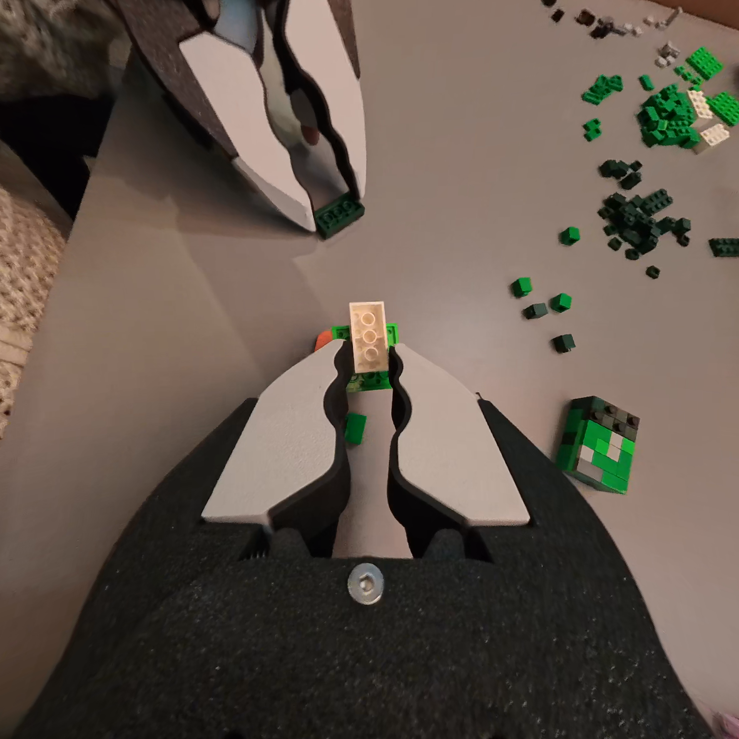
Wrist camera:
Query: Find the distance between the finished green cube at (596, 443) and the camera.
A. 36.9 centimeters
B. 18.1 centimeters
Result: B
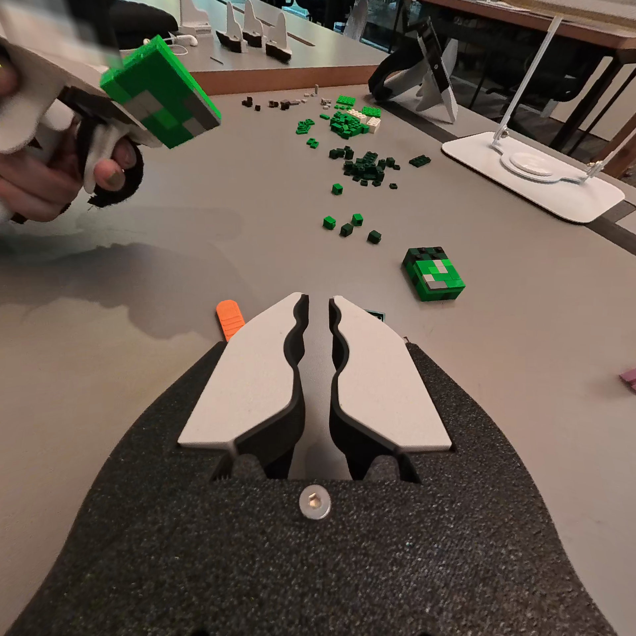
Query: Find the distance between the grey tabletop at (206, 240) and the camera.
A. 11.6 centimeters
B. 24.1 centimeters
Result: B
